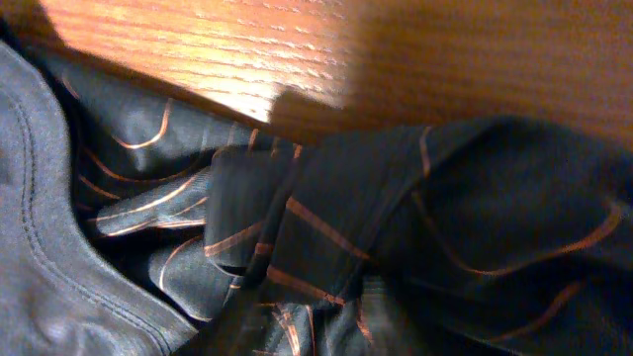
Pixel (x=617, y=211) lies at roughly 7.0 cm from the camera.
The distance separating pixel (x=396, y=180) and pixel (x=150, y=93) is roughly 7.2 cm.
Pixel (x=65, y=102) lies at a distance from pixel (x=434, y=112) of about 10.5 cm.
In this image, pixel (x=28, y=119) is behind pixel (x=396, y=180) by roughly 2.1 cm.
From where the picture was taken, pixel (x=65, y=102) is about 9.4 cm away.
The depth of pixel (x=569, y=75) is 7.0 cm.
